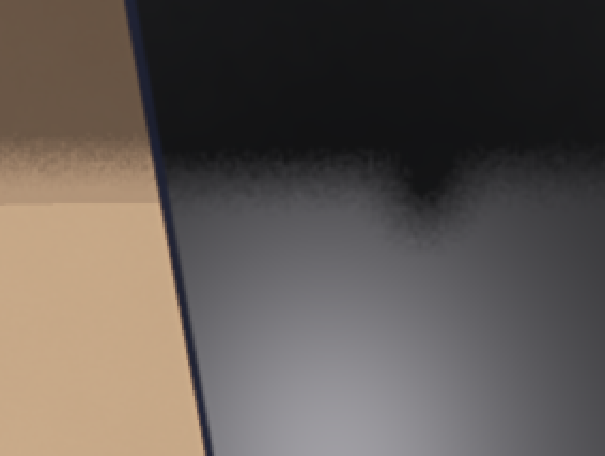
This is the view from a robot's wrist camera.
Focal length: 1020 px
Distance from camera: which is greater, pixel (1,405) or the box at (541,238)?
pixel (1,405)
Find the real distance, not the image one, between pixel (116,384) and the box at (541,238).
0.070 m
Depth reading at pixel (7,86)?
0.107 m
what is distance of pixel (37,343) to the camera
0.120 m
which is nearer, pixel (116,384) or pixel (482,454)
pixel (482,454)
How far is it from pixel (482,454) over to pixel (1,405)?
0.070 m
